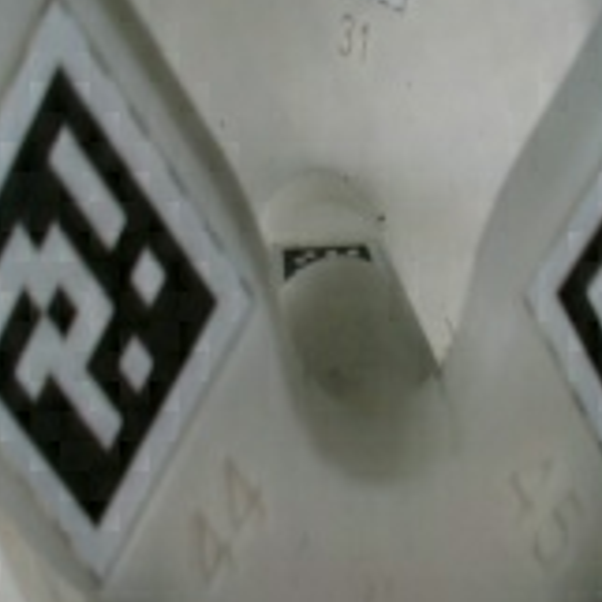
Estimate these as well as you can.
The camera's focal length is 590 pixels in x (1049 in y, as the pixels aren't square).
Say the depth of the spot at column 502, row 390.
Roughly 0.064 metres from the viewpoint.

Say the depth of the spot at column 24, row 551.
Roughly 0.172 metres from the viewpoint.

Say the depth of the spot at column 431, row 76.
Roughly 0.166 metres from the viewpoint.

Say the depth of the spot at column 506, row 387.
Roughly 0.064 metres from the viewpoint.

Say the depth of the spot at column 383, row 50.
Roughly 0.164 metres from the viewpoint.

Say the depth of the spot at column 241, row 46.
Roughly 0.162 metres from the viewpoint.

